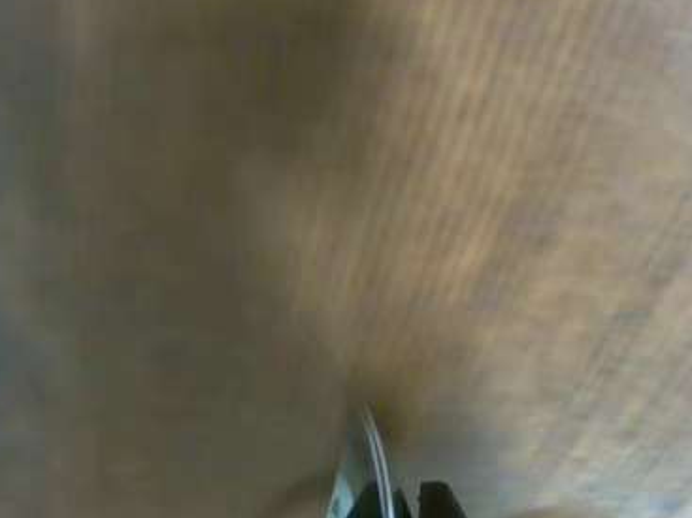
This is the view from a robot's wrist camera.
When the point at (134, 189) and the point at (604, 170) are compared by distance to the camera, the closer is the point at (604, 170).
From the lens, the point at (129, 498) is about 6 in away.
The point at (604, 170) and the point at (225, 496) sit about 4 in from each other.
As for the point at (677, 323) and the point at (225, 496), the farther away is the point at (225, 496).
The distance of the point at (134, 189) from the point at (404, 264) is about 2 in.
Measured from the camera, the point at (570, 164) is 3 in away.
The point at (677, 323) and the point at (570, 164) sit about 1 in from each other.
The distance from the camera to the point at (404, 264) is 4 in.
